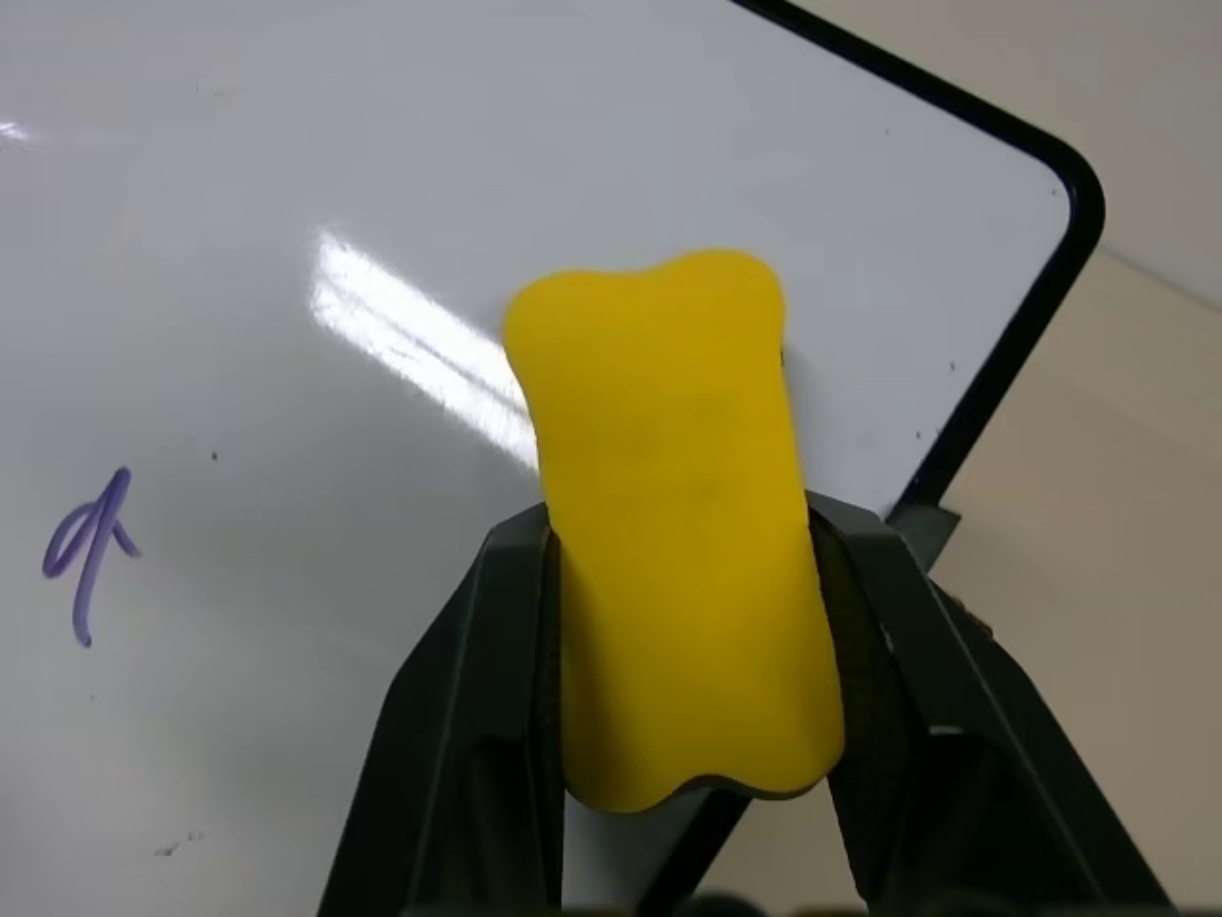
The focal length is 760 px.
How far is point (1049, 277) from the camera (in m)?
0.11
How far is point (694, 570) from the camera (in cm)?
8.6
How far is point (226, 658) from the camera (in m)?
0.11
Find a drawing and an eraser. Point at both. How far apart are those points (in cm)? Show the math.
Drawing: at (84, 545), depth ≈ 11.8 cm
Eraser: at (669, 518), depth ≈ 8.8 cm
Difference across the image ≈ 9.0 cm
Depth difference = 11.8 − 8.8 = 3.0 cm
Total distance = √(difference across the image² + depth difference²) = √(9.0² + 3.0²) = 9.5 cm
